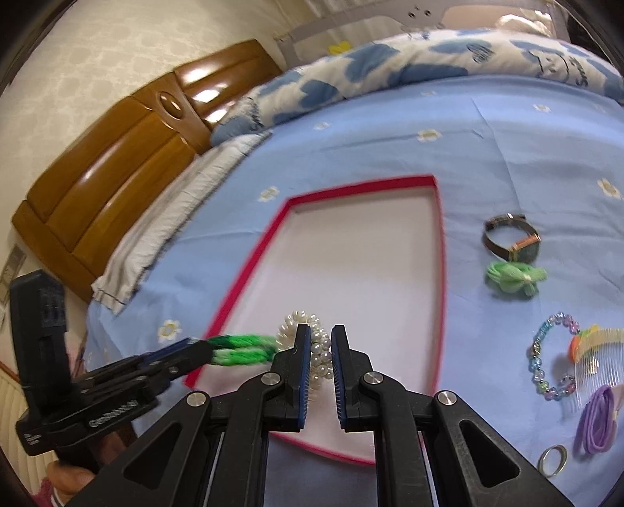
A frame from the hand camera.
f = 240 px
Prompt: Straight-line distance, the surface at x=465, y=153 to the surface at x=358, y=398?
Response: I get 360 mm.

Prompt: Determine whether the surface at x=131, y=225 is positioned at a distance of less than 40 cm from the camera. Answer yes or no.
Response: no

